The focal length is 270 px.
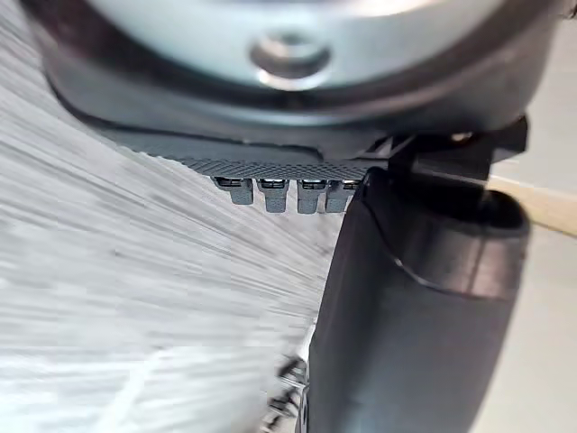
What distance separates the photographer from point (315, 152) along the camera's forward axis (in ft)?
0.193

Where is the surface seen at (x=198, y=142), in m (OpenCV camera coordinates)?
(-0.021, -0.019, 0.057)

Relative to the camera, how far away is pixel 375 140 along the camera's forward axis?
0.176 feet

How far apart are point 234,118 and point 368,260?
38 mm

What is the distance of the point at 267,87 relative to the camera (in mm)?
46

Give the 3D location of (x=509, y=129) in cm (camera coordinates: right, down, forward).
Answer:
(4.0, -2.0, 5.2)

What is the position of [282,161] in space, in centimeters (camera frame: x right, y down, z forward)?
(-0.4, -1.7, 6.5)

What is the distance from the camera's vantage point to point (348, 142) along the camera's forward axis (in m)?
0.054

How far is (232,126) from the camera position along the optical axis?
51 millimetres

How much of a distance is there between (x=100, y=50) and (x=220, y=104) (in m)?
0.019

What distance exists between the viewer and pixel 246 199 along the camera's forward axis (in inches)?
5.43

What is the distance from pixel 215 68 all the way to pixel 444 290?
54 millimetres

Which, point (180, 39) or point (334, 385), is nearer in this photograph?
point (180, 39)

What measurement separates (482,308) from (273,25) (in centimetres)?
5.8

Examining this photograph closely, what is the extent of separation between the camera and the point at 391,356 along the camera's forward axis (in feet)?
0.179

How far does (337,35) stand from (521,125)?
39 millimetres

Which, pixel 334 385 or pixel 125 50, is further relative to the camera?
pixel 334 385

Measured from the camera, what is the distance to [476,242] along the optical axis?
45 mm

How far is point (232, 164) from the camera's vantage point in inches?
2.71
